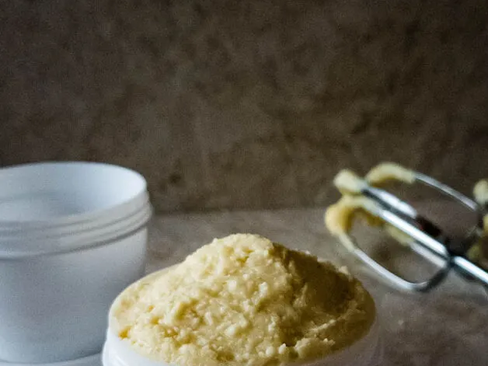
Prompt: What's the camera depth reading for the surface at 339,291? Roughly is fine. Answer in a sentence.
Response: The distance from the camera to the surface at 339,291 is 357 mm.

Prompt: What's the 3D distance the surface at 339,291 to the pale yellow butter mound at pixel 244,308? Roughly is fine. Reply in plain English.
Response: Straight-line distance, the surface at 339,291 to the pale yellow butter mound at pixel 244,308: 38 mm.

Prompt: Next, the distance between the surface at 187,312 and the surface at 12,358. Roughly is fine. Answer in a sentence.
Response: The distance from the surface at 187,312 to the surface at 12,358 is 113 mm.

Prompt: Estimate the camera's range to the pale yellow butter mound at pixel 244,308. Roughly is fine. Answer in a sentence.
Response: The pale yellow butter mound at pixel 244,308 appears at a camera distance of 334 mm.

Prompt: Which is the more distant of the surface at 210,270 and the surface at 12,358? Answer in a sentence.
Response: In terms of distance to the camera, between the surface at 210,270 and the surface at 12,358 the larger belongs to the surface at 12,358.

